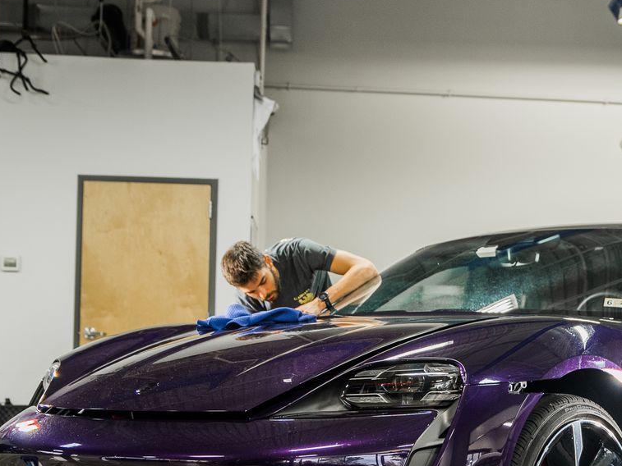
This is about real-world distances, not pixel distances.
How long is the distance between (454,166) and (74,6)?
13.9ft

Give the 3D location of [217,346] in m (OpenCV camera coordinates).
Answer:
(-0.25, 0.31, 3.38)

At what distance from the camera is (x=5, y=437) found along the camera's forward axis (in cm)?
334

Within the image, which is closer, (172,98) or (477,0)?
(172,98)

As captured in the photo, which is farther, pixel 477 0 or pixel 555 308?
pixel 477 0

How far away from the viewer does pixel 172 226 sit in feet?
33.3

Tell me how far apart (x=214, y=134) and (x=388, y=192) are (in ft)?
9.71

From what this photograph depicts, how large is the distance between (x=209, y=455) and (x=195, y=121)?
25.0 feet

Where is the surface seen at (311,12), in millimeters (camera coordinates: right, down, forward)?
(27, -2299, 13041)

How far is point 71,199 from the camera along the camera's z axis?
33.9 ft

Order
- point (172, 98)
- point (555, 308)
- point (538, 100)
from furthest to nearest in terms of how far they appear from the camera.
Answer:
point (538, 100) > point (172, 98) > point (555, 308)

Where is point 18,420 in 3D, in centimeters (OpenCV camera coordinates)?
(-79, 52, 343)

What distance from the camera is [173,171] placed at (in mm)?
10254

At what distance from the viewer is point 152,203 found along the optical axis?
10.2 m

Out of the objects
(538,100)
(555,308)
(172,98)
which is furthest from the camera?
(538,100)

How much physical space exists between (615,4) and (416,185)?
2.74 m

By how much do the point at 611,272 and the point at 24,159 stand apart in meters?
7.38

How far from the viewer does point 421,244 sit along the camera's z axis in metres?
12.5

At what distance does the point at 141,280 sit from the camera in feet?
33.3

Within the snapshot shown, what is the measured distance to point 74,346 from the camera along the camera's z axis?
33.5 feet

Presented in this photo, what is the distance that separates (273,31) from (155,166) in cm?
301

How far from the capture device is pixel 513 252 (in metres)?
4.13
